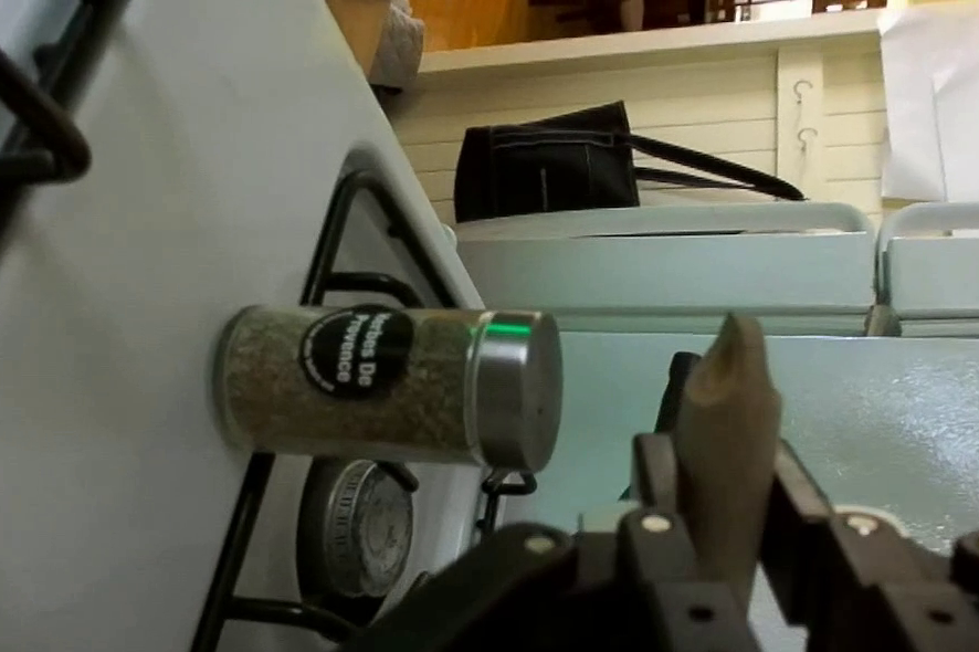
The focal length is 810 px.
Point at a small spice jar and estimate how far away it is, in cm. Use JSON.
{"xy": [361, 382], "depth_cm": 20.9}
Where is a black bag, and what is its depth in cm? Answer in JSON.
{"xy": [554, 164], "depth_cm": 150.9}
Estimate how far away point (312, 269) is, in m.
0.276
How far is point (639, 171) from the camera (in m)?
1.552
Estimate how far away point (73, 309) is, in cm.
17.7
